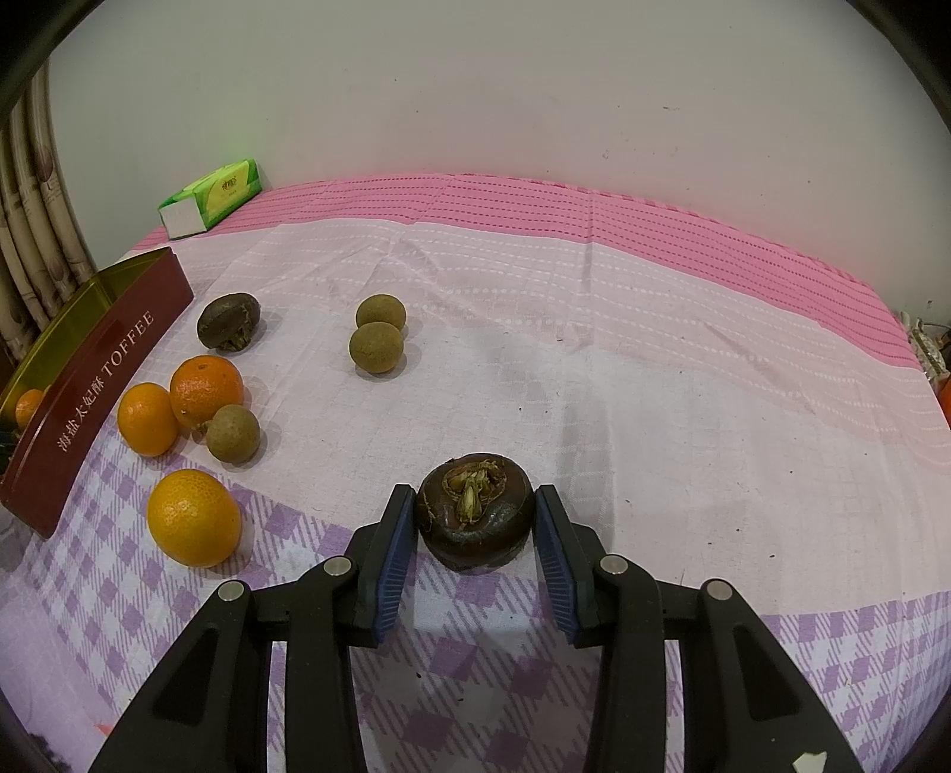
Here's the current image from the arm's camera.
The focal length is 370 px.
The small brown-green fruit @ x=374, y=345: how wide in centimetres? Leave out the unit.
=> 2.4
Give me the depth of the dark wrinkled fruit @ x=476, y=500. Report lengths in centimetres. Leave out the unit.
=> 10.6
